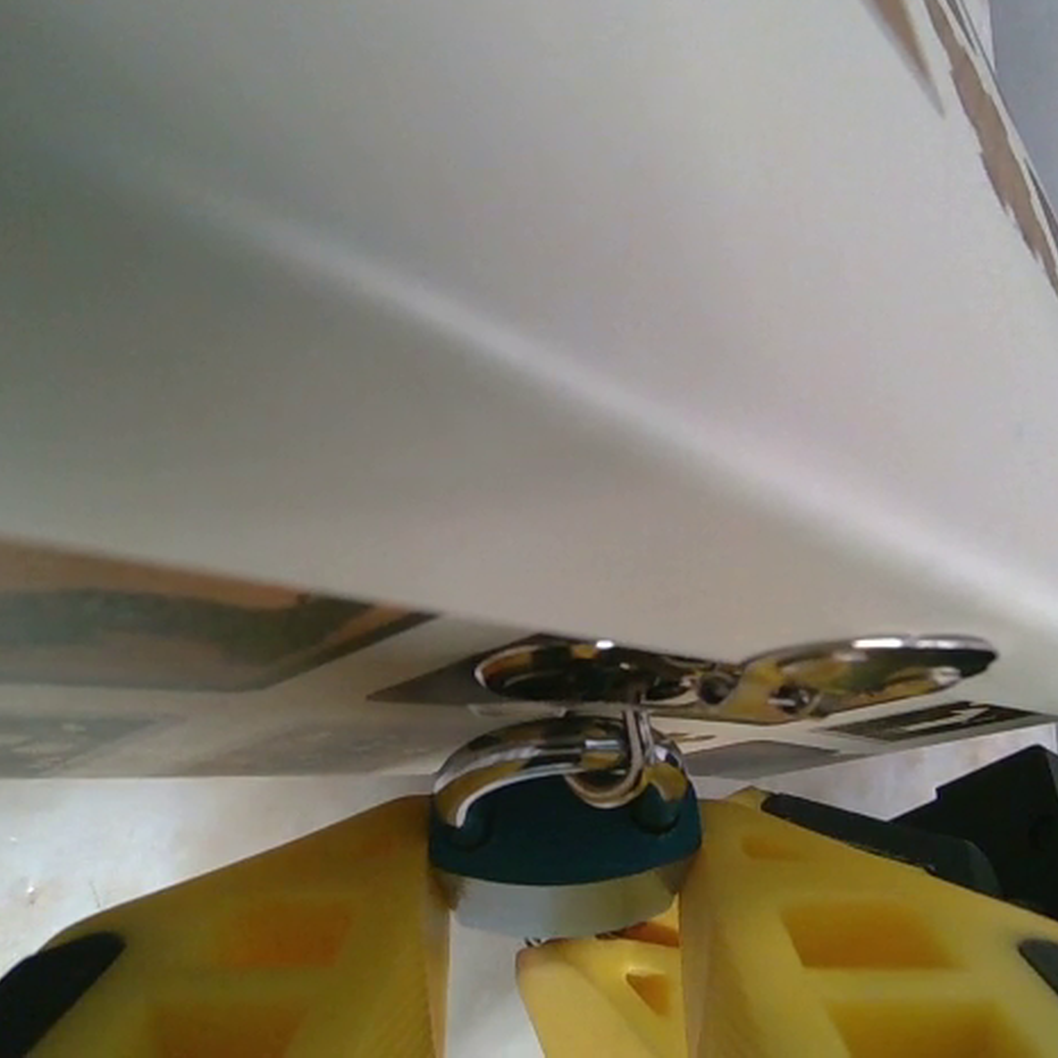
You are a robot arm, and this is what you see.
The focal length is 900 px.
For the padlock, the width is 2.5 centimeters.
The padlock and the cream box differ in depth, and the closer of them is the cream box.
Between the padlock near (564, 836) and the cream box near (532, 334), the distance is 5.4 centimeters.
